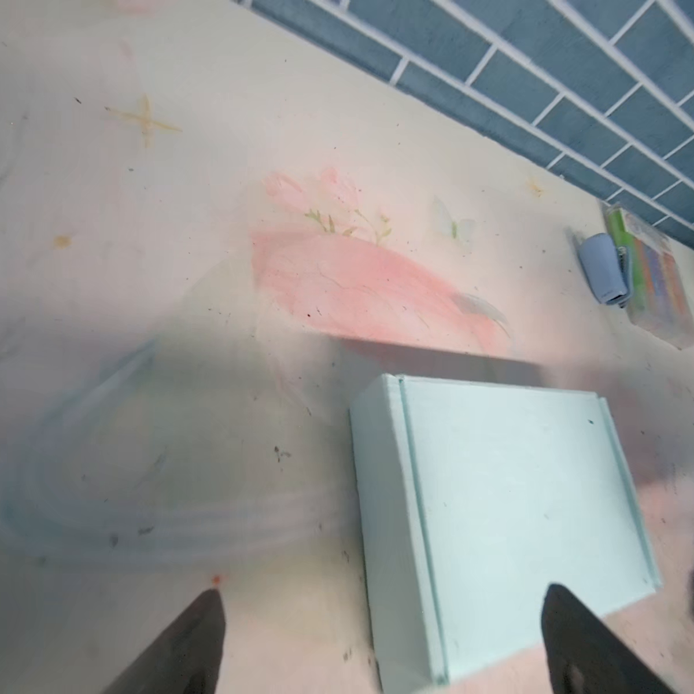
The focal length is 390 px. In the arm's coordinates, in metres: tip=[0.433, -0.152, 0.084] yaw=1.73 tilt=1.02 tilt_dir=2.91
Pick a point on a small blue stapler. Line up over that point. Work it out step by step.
Small blue stapler: pixel (605, 261)
Spot straight below the gripper: (277, 596)
Offset right in the image ~ 0.271 m
Offset up in the image ~ 0.248 m
Image right, in the arm's axes = (cos(yaw), sin(yaw)) = (cos(1.73), sin(1.73)) = (-0.159, 0.987)
Image up, in the arm's axes = (-sin(yaw), cos(yaw)) = (-0.987, -0.159)
Move = offset right * image right + offset up * image up = 0.271 * (-0.159, 0.987) + 0.248 * (-0.987, -0.159) = (-0.288, 0.228) m
Target = tip + move = (0.433, -0.152) + (-0.288, 0.228) = (0.145, 0.076) m
Length of the move = sqrt((-0.288)**2 + 0.228**2) = 0.367 m
Already lined up (within 0.02 m)? 0.367 >= 0.02, so no
